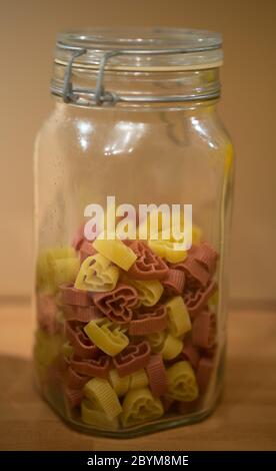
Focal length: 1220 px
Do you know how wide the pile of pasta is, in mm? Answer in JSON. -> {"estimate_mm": 98}
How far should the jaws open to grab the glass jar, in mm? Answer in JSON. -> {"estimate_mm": 104}
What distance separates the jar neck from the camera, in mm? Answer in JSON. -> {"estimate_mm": 658}
